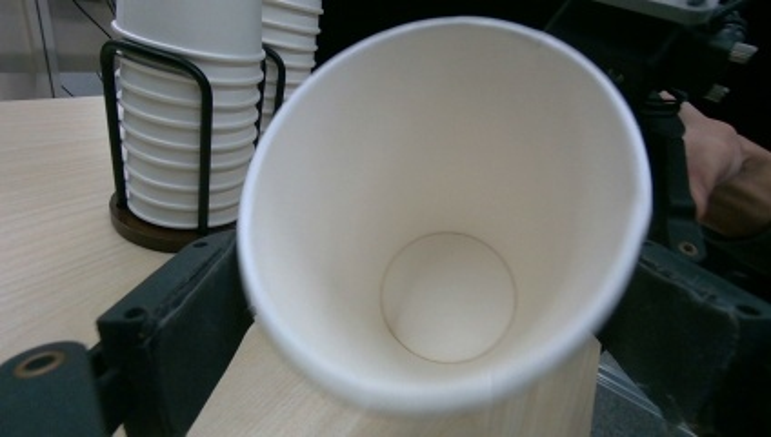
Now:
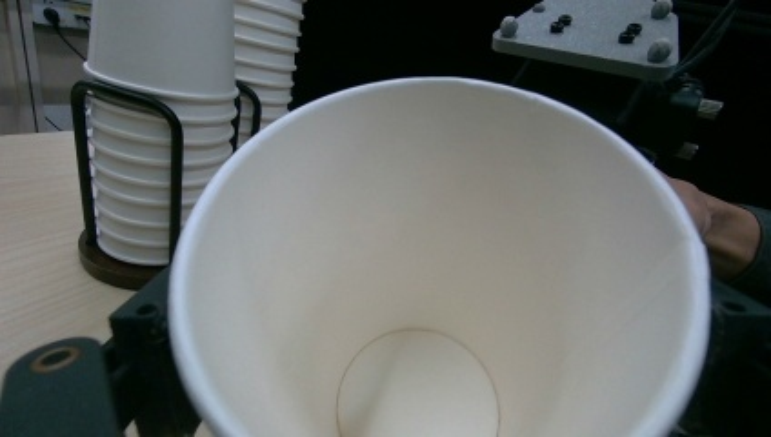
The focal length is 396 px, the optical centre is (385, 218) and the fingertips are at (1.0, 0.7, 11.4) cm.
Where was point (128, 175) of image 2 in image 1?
[157, 138]
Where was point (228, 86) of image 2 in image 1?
[255, 47]
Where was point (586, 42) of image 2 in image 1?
out of view
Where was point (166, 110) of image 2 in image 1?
[195, 70]
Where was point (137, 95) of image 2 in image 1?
[166, 55]
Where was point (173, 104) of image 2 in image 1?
[202, 65]
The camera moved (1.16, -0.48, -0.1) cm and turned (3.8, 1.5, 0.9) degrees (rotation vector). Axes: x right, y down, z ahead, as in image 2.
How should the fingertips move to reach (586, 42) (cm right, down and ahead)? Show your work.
In image 1: out of view, so can't triangulate
Depth by eye ≈ 13.6 cm
Right of the camera = (x − centre x) × depth / focal length = (586 − 385) × 13.6 / 396 = 6.9 cm
Down from the camera = (y − centre y) × depth / focal length = (42 − 218) × 13.6 / 396 = -6.0 cm
From the fingertips = (right, down, depth) − fingertips = (6.9, -6.0, 13.6) − (1.0, 0.7, 11.4) = (5.9, -6.7, 2.2) cm
Would closing now pinch that exact spot? no
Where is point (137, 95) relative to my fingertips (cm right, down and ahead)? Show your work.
In image 1: (166, 55)
Lens distortion: small
Corrected for the turn = (166, 55) rotated by (-3.8, -1.5, -0.9) degrees = (156, 86)
Disparity in x = 156 − 137 = 19 px
Pixels from centre = 156 − 385 = -229 px
Depth = (focal length × move right − pixels from centre × move ahead) / disparity = (396 × 1.16 − (-229) × (-0.1)) / 19 = (459.36 − 22.9) / 19 = 436.46 / 19 = 23.0 cm
Right of the camera ≈ -14.6 cm
Down from the camera ≈ -7.2 cm
From the fingertips = (right, down, depth) − fingertips = (-14.6, -7.2, 23.0) − (1.0, 0.7, 11.4) = (-15.6, -7.9, 11.6) cm
Would closing now pinch that exact spot? no
